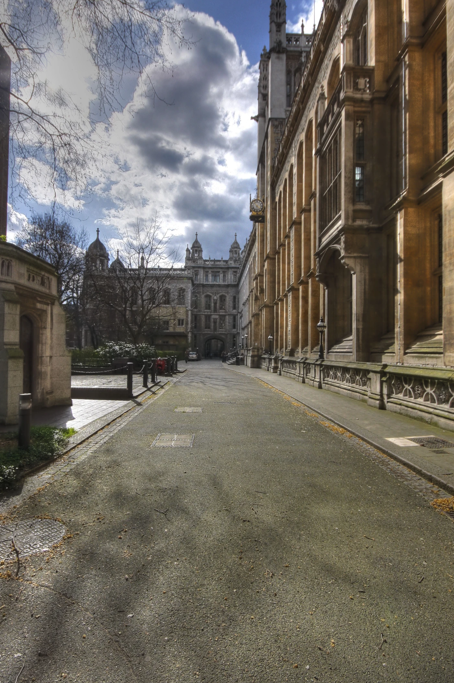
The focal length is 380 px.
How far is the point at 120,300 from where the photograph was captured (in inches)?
1382

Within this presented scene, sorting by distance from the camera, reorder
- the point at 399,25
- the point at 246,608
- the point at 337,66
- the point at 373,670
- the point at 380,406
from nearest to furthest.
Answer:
the point at 373,670
the point at 246,608
the point at 380,406
the point at 399,25
the point at 337,66

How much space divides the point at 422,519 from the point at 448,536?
1.19ft

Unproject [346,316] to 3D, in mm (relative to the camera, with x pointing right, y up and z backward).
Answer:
(5632, 1179, -18018)

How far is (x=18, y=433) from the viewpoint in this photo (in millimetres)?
5997

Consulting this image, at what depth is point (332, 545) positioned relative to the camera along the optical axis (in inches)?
133

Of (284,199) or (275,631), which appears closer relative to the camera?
(275,631)

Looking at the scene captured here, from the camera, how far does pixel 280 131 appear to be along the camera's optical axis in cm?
4078

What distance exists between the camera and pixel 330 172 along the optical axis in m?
17.4

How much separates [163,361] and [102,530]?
22.4m

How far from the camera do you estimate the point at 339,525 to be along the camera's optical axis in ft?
12.4

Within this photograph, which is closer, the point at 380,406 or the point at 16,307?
the point at 16,307

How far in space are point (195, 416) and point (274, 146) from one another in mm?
39030

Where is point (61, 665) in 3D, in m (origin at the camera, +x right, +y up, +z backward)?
(-0.90, -1.75, -2.06)

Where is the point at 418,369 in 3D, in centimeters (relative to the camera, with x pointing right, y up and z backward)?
(475, -70, -953)

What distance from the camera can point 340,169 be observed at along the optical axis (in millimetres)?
15486

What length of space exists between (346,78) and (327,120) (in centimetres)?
307

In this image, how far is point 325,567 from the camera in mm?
3029

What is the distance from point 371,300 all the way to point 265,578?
1288 centimetres

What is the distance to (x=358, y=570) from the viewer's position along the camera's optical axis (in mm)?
2985

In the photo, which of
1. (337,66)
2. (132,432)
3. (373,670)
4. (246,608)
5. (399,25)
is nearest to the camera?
(373,670)

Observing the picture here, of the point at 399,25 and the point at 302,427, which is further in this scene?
the point at 399,25

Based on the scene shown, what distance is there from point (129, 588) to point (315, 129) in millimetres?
25769
